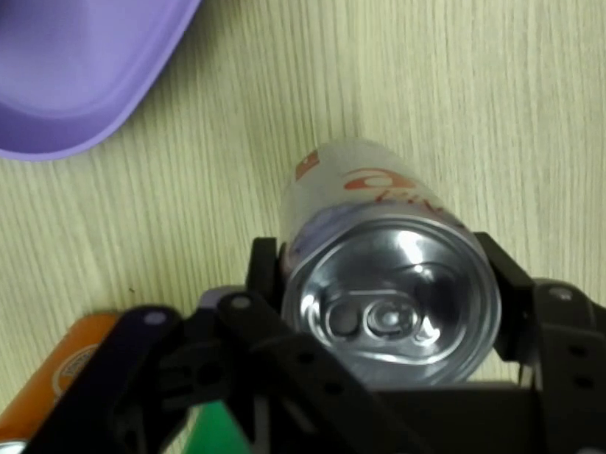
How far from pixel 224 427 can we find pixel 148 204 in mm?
120

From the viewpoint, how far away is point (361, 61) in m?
0.263

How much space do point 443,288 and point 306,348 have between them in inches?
2.18

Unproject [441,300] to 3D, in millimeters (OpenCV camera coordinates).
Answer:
(35, 19, 141)

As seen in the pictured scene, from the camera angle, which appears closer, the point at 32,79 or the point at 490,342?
the point at 490,342

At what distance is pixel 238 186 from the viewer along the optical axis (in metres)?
0.281

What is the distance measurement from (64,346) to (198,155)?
0.118m

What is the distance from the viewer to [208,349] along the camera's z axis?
0.115 m

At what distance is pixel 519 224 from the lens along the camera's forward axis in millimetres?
288

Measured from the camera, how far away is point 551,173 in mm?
280

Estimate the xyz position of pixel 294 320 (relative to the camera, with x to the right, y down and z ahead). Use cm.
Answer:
(-0.2, 2.4, 14.0)

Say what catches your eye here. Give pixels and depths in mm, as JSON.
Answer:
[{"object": "cup", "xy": [215, 445], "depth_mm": 259}, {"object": "silver can", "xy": [384, 316], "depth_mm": 141}]

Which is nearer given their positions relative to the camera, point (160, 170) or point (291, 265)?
point (291, 265)

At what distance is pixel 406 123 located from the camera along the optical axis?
0.273 metres

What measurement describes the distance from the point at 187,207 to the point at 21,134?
0.088 m

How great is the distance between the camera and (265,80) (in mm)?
265

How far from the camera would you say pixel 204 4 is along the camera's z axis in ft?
0.832

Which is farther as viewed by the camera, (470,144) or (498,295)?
(470,144)
